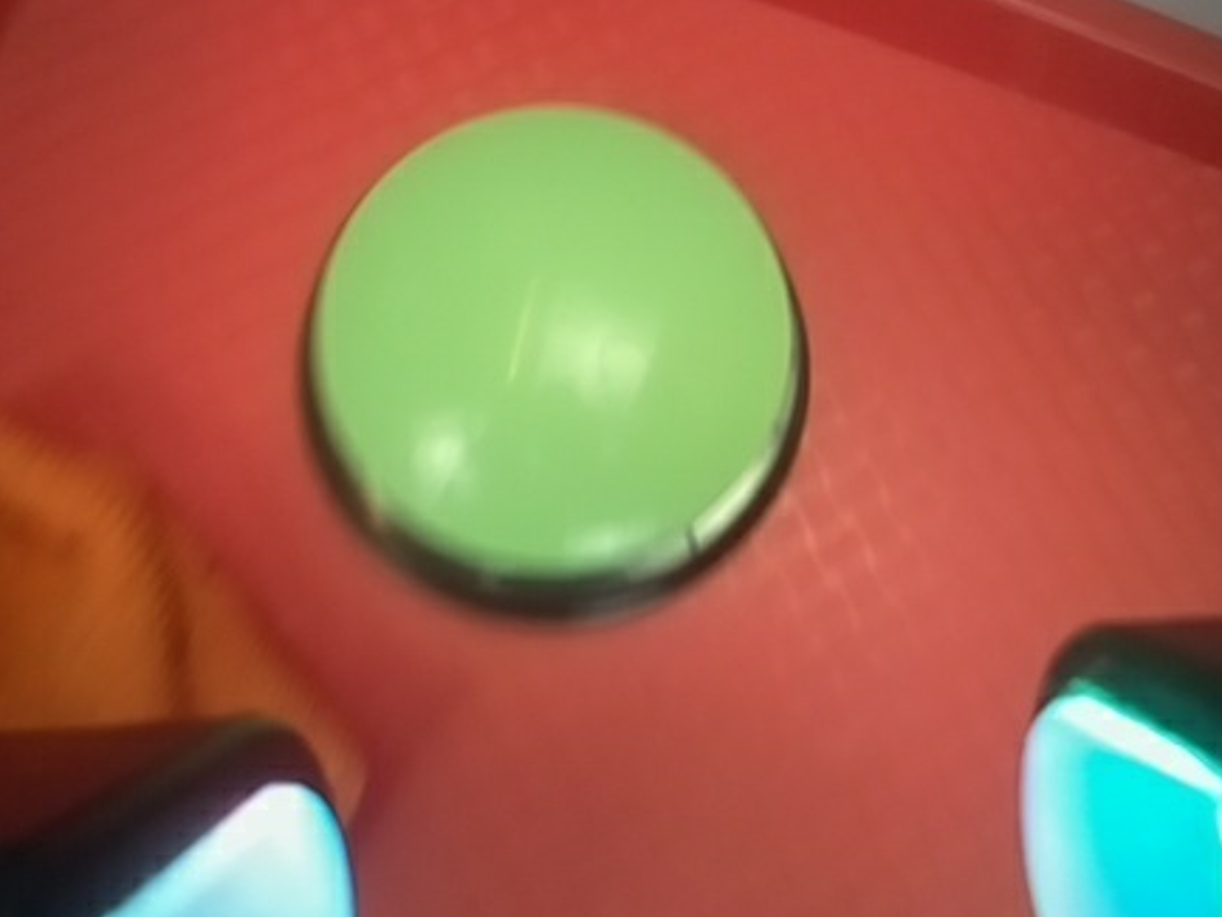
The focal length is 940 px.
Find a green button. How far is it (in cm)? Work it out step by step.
Pixel: (557, 351)
Edge pixels: (555, 108), (555, 616)
Apparent size = 616 - 108 = 508 px
Real size ≈ 7.9 cm
Depth = focal length × real size / apparent size = 940 × 7.9 / 508 = 14.6 cm
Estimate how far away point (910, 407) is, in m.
0.179
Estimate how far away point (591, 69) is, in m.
0.181
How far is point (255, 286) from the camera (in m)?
0.167
